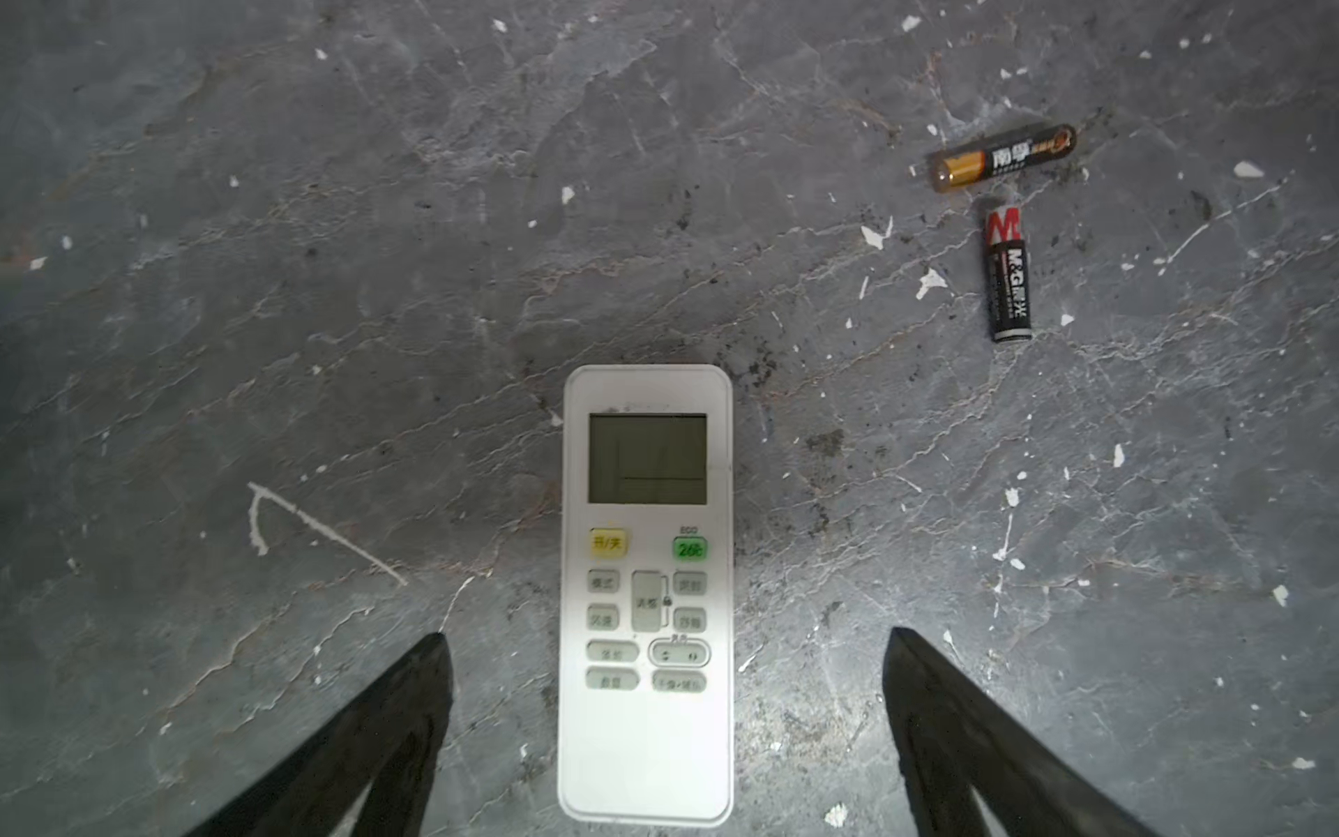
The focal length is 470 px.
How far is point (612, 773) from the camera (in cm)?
14.4
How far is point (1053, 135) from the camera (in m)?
0.154
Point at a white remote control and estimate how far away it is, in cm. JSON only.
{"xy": [648, 443], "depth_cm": 15.2}
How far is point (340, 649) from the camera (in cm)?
16.7
